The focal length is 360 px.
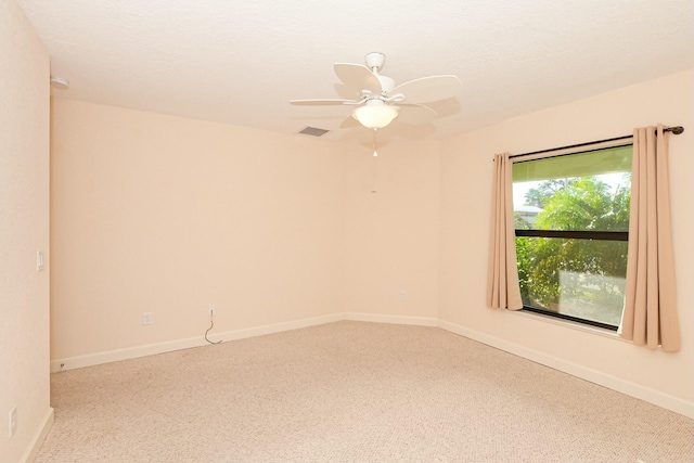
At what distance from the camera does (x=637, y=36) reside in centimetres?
212

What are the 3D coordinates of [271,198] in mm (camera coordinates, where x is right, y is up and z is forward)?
(-913, 394, 4418)

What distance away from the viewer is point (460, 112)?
3.54 meters

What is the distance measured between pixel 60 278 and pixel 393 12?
11.4ft

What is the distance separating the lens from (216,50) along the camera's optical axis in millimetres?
2326

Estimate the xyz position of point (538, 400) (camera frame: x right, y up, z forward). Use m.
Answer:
(1.47, -1.30, 2.79)

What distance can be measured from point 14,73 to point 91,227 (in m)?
1.86

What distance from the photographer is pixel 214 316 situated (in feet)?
13.3

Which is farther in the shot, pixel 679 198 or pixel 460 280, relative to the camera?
pixel 460 280

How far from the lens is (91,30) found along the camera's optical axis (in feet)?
6.95

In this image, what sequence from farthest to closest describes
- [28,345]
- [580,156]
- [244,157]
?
[244,157] > [580,156] > [28,345]

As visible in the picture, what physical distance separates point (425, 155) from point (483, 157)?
0.81 m

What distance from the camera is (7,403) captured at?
175cm

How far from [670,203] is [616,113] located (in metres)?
0.83

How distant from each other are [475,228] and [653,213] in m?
1.76

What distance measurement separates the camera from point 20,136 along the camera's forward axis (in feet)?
6.23

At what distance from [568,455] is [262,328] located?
322 cm

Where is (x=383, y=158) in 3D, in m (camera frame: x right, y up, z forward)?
(0.49, 0.98, 4.92)

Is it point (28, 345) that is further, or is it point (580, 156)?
point (580, 156)

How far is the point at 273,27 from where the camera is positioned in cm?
205

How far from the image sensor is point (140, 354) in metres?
3.62

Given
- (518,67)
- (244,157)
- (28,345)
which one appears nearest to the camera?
(28,345)

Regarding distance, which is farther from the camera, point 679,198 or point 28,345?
point 679,198
